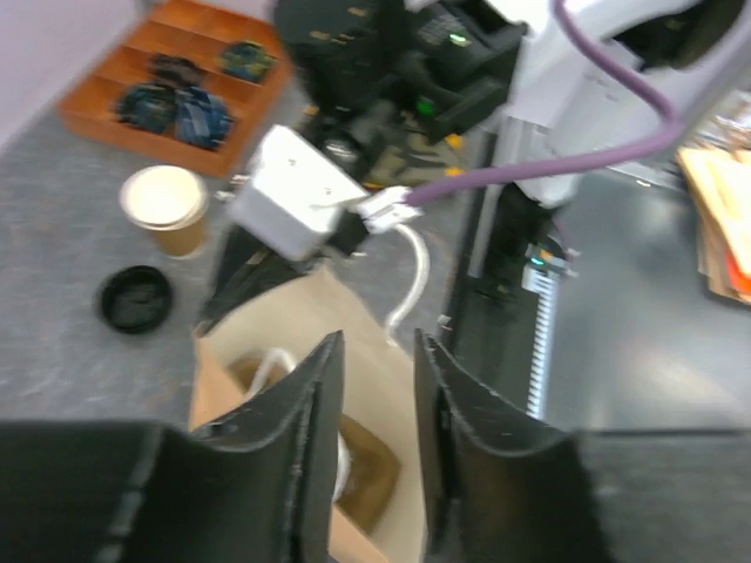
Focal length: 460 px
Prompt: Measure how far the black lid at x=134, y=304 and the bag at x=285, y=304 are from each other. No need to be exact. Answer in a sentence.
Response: Between the black lid at x=134, y=304 and the bag at x=285, y=304, the distance is 12 in.

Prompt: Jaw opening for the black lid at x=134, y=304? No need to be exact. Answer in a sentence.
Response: A gripper closing on the black lid at x=134, y=304 needs an opening of about 3 in.

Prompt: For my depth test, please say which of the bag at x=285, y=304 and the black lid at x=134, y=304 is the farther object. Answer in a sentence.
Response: Between the bag at x=285, y=304 and the black lid at x=134, y=304, the greater distance from the camera belongs to the black lid.

